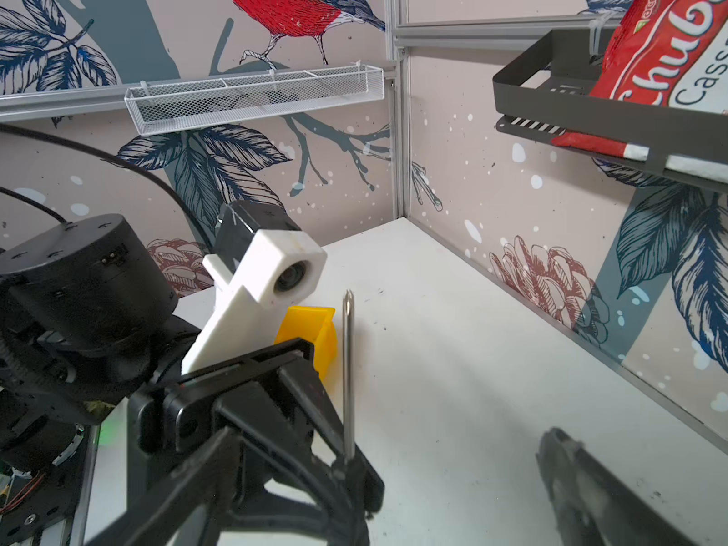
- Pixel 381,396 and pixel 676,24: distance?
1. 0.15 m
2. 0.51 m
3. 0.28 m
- 2
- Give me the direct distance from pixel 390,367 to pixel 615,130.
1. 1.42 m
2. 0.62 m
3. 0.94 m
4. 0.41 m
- 4
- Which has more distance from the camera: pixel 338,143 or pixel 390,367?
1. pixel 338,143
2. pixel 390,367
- 1
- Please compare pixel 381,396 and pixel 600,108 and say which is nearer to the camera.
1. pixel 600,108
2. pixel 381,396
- 1
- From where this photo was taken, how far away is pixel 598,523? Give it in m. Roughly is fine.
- 0.07 m
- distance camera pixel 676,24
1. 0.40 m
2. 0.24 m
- 2
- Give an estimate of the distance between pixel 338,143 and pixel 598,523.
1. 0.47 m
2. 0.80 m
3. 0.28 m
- 2
